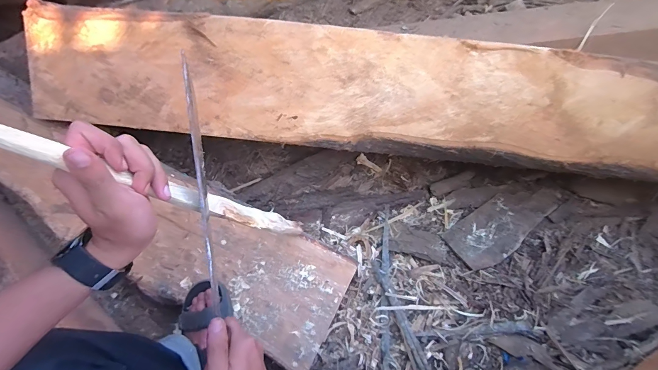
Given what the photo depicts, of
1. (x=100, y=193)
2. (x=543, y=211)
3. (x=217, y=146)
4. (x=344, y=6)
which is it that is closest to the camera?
(x=100, y=193)

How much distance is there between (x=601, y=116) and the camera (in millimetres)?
741

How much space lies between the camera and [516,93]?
0.739m

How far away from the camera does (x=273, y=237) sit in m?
0.747

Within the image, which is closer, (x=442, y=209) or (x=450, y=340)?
(x=450, y=340)

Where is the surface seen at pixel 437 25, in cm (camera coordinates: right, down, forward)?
(36.9, -53.9, 108.7)

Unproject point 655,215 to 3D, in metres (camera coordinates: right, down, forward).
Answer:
(0.965, 0.091, 0.947)

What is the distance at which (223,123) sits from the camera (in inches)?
30.73

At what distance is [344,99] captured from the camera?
2.477 ft

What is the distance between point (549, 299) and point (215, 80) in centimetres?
101.7

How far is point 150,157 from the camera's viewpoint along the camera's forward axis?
0.947ft

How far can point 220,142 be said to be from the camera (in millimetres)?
1090

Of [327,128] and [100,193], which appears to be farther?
[327,128]

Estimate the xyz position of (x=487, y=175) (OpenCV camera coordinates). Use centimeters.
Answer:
(50.1, -3.1, 101.3)

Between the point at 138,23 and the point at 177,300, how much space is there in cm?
65.0

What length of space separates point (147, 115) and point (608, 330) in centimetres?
126.1

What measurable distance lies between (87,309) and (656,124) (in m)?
1.350

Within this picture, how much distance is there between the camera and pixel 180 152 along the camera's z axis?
1.161 meters

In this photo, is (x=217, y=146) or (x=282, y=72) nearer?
(x=282, y=72)

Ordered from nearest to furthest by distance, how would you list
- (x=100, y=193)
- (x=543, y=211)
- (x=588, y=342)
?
1. (x=100, y=193)
2. (x=588, y=342)
3. (x=543, y=211)

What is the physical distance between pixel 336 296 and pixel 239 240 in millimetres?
257

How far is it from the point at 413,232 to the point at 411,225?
26 mm

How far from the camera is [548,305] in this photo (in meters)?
0.843
